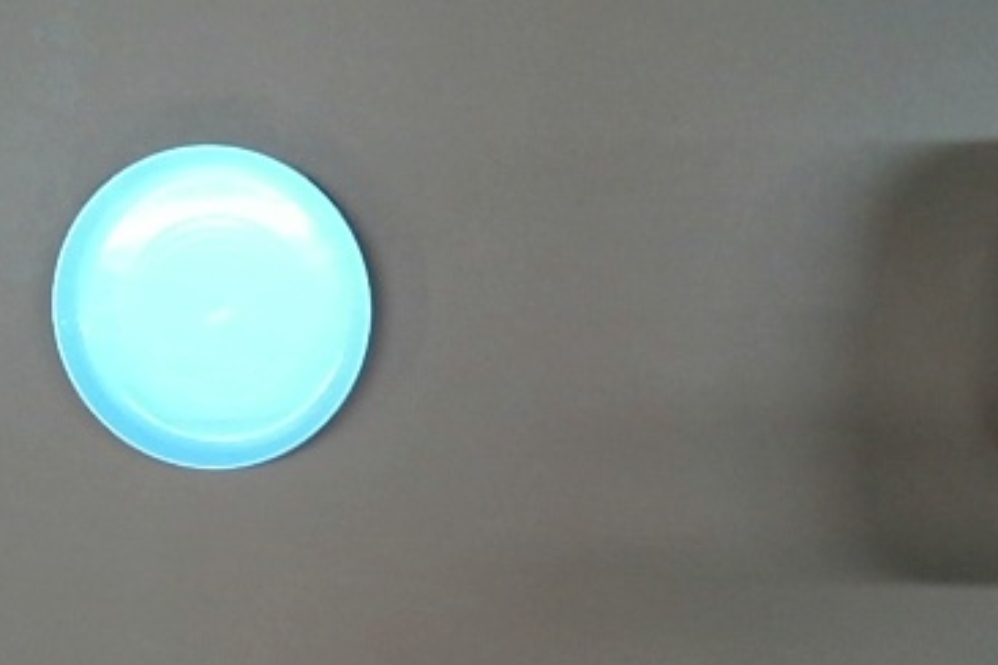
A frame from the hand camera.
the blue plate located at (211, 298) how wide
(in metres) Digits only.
0.184
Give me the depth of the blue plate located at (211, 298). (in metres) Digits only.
0.618
